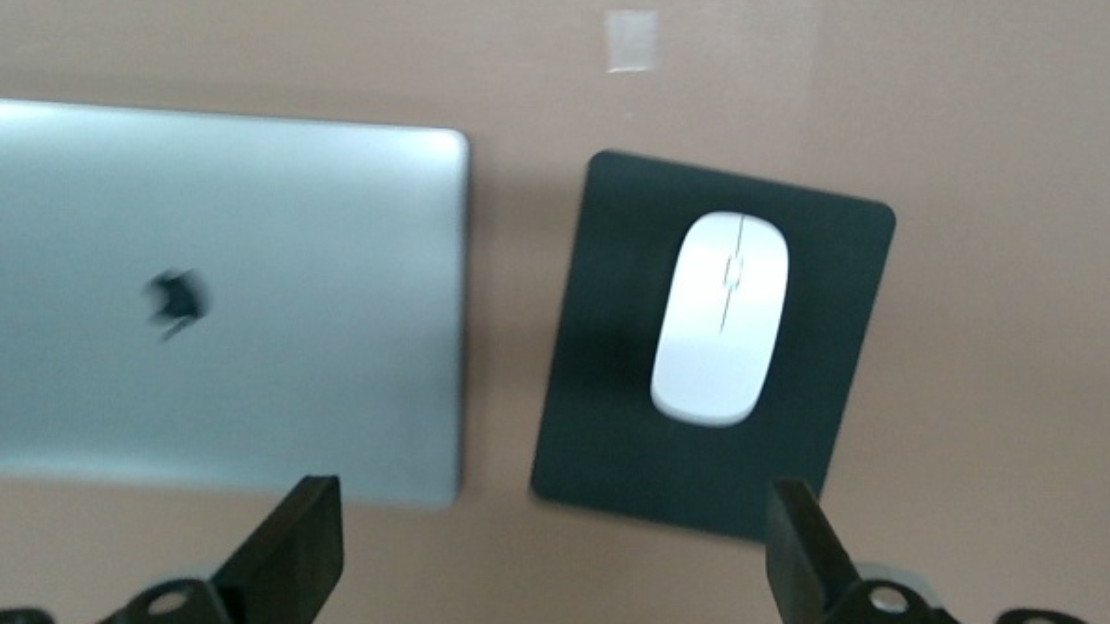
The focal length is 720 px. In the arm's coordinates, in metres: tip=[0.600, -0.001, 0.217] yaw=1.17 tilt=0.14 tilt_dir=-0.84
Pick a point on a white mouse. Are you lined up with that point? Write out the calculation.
White mouse: pixel (727, 298)
Where the gripper would land: (606, 250)
Error right in the picture ~ 0.063 m
Error up in the picture ~ -0.023 m
Picture right, in the arm's axes = (cos(yaw), sin(yaw)) = (cos(1.17), sin(1.17)) = (0.390, 0.921)
Picture up, in the arm's axes = (-sin(yaw), cos(yaw)) = (-0.921, 0.390)
Move = error right * picture right + error up * picture up = 0.063 * (0.390, 0.921) + (-0.023) * (-0.921, 0.390) = (0.046, 0.049) m
Target = tip + move = (0.600, -0.001) + (0.046, 0.049) = (0.646, 0.048) m
Distance to move = sqrt(0.046**2 + 0.049**2) = 0.067 m
Lined up (within 0.02 m)? 0.067 >= 0.02, so no
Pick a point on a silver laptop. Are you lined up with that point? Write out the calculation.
Silver laptop: pixel (233, 289)
Where the gripper would land: (606, 250)
Error right in the picture ~ -0.197 m
Error up in the picture ~ -0.016 m
Picture right, in the arm's axes = (cos(yaw), sin(yaw)) = (cos(1.17), sin(1.17)) = (0.390, 0.921)
Picture up, in the arm's axes = (-sin(yaw), cos(yaw)) = (-0.921, 0.390)
Move = error right * picture right + error up * picture up = -0.197 * (0.390, 0.921) + (-0.016) * (-0.921, 0.390) = (-0.062, -0.188) m
Target = tip + move = (0.600, -0.001) + (-0.062, -0.188) = (0.538, -0.189) m
Distance to move = sqrt((-0.062)**2 + (-0.188)**2) = 0.198 m
Lined up (within 0.02 m)? 0.198 >= 0.02, so no
